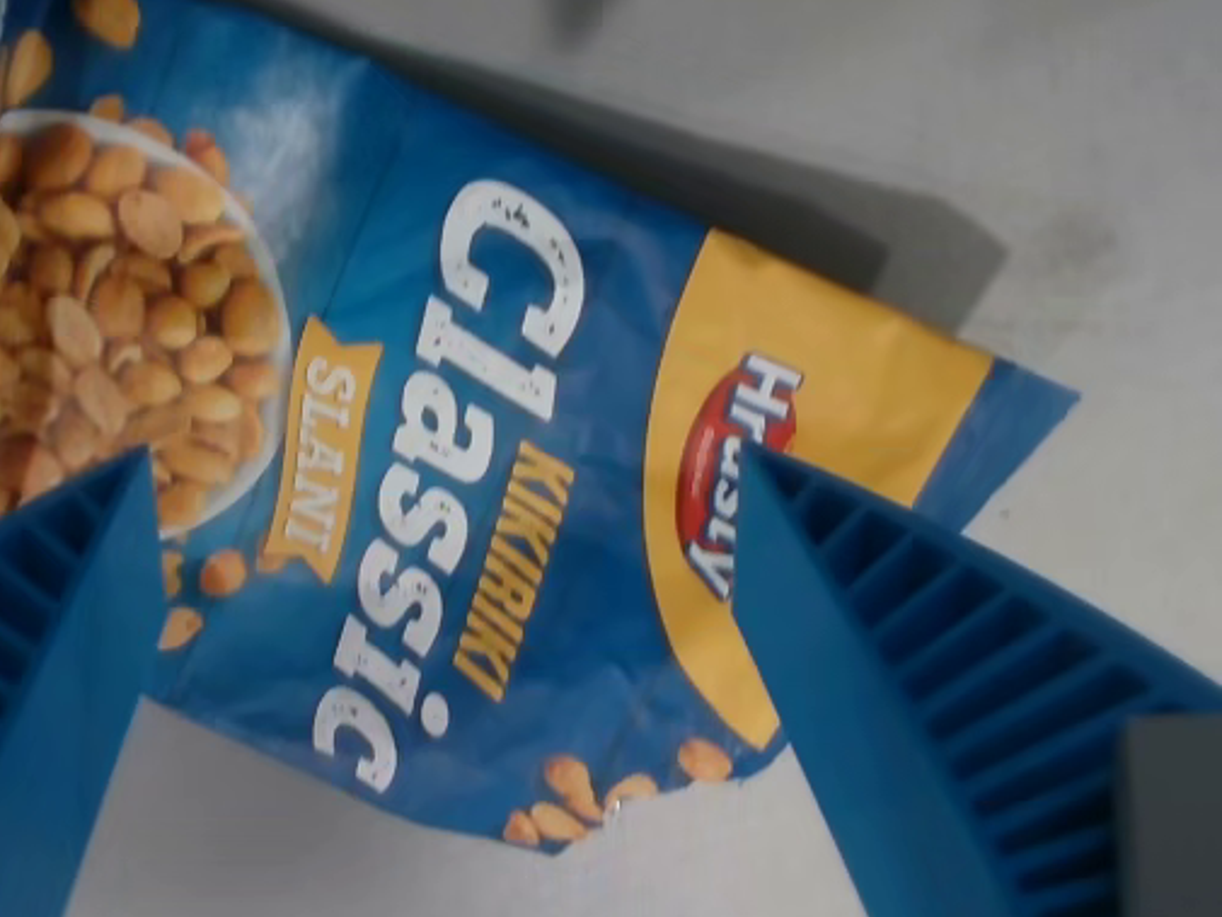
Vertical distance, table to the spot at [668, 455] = 25 mm.
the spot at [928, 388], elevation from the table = 34 mm.
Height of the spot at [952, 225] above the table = 0 mm.
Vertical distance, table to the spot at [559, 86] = 0 mm.
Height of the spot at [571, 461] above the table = 21 mm.
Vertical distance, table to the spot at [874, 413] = 32 mm.
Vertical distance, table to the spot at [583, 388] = 21 mm.
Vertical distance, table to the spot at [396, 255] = 15 mm.
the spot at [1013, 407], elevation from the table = 35 mm.
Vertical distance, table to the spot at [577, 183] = 17 mm.
